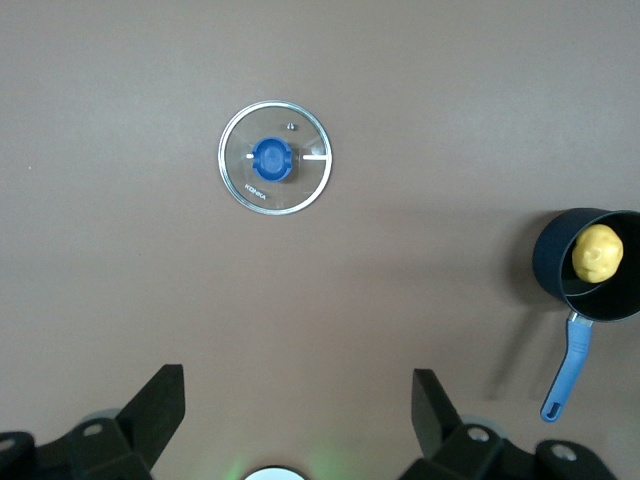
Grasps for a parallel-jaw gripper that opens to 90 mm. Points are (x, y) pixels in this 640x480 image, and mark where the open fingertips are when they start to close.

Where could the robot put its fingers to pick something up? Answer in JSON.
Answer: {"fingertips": [[273, 186], [274, 132]]}

